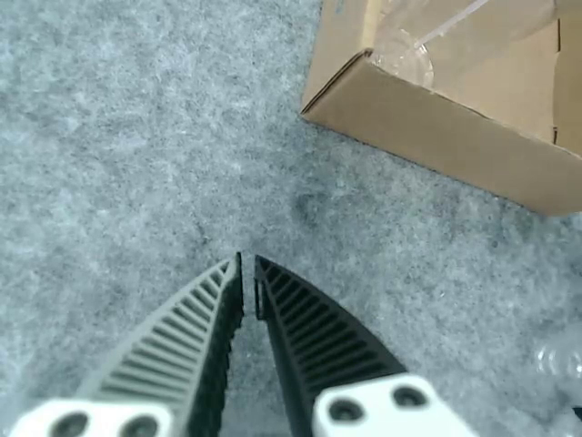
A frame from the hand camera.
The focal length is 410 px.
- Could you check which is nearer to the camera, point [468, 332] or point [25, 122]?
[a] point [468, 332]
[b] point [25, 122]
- b
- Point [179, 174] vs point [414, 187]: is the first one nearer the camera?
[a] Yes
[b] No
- a
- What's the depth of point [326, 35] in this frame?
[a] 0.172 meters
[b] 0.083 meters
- a
